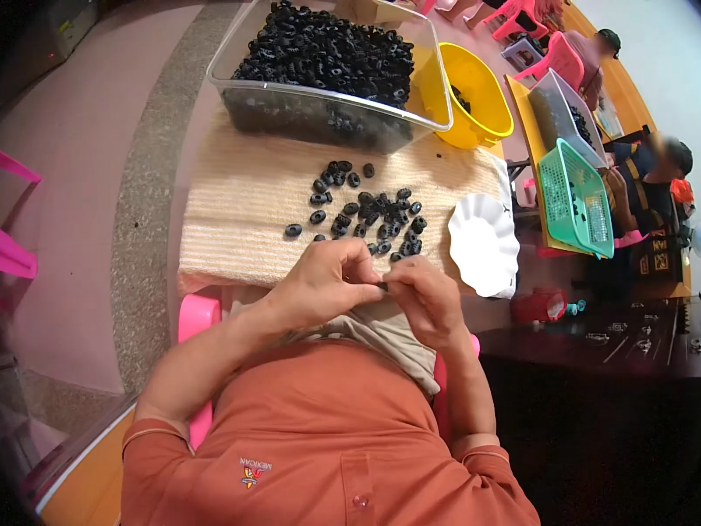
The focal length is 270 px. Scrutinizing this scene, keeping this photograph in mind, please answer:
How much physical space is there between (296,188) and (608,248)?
3.162ft

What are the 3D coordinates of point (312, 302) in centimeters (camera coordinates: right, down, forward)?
(-3.7, 3.8, 25.8)

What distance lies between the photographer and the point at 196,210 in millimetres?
324

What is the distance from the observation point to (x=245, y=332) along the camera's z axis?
249 millimetres

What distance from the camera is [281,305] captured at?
0.252 m

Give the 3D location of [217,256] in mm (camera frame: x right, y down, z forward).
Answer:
(-175, -10, 326)

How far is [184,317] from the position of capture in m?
0.297

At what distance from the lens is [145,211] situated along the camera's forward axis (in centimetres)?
71.2

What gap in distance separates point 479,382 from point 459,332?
0.108 meters

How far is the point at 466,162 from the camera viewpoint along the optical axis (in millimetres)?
476

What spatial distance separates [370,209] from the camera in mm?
390

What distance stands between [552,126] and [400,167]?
63.4cm

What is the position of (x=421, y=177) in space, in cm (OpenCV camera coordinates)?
(12.0, -14.6, 43.5)

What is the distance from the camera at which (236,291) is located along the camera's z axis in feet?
1.197

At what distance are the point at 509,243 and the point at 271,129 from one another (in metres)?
0.480

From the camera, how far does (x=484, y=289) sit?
1.419 ft
